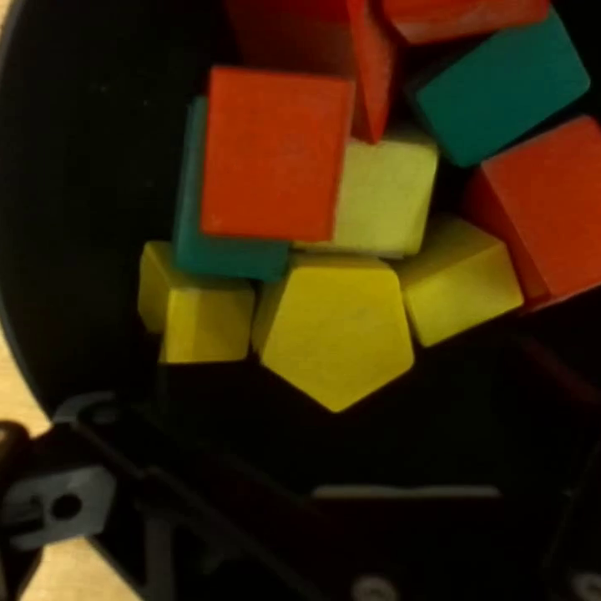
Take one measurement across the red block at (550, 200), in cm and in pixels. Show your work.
True size ≈ 3.6 cm
Edge pixels: (519, 145), (598, 284)
Size in the image = sqrt((598 - 519)^2 + (284 - 145)^2) = 160 px
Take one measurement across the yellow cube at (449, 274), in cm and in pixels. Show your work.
True size ≈ 2.7 cm
Edge pixels: (403, 295), (507, 249)
Size in the image = sqrt((507 - 403)^2 + (295 - 249)^2) = 114 px
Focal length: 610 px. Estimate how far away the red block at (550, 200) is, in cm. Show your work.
Depth = focal length * true size / size in the image = 610 * 3.6 / 160 = 13.7 cm
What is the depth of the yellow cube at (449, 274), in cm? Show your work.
Depth = focal length * true size / size in the image = 610 * 2.7 / 114 = 14.4 cm
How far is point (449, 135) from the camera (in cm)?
14.0
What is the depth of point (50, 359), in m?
0.13
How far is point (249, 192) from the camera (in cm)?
12.1
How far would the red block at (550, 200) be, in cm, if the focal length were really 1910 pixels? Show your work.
Depth = focal length * true size / size in the image = 1910 * 3.6 / 160 = 43.0 cm
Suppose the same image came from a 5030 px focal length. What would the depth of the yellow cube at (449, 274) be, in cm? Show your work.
Depth = focal length * true size / size in the image = 5030 * 2.7 / 114 = 119.1 cm
